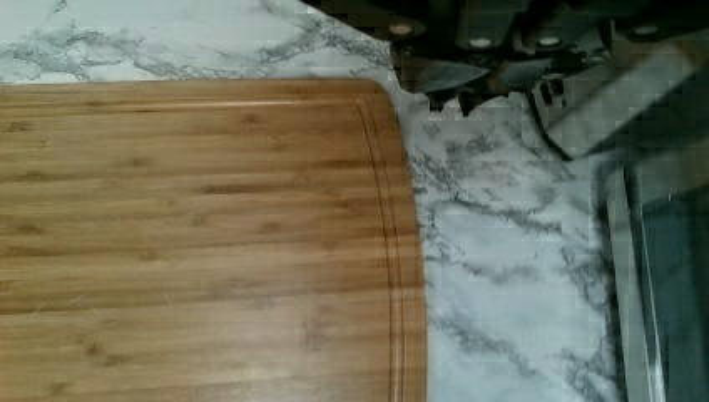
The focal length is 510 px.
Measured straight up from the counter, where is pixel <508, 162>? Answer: 0.000m.
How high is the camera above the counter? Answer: 0.382m.
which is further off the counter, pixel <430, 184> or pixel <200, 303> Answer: Pixel <200, 303>.
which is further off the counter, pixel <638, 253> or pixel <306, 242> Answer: Pixel <638, 253>.
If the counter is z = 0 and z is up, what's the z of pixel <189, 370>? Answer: 0.020m.
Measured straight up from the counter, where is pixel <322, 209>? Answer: 0.019m.
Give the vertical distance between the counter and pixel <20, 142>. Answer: 0.020m.
